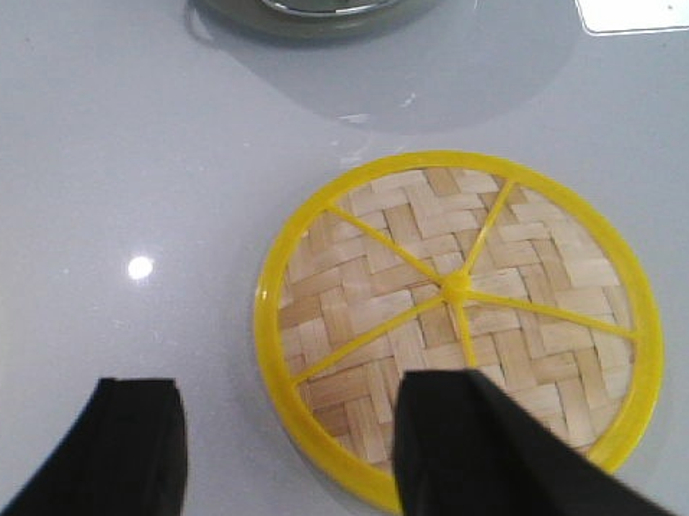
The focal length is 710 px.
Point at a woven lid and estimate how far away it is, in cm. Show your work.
Pixel: (430, 258)
Opposite edges: (260, 360), (647, 285)
Apparent span = sqrt((647 - 260)^2 + (360 - 285)^2) = 394 px
Real span: about 21.7 cm
Depth = focal length * real span / apparent span = 710 * 21.7 / 394 = 39.1 cm
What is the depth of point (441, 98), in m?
0.498
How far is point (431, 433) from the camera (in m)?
0.093
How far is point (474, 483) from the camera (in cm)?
8.4
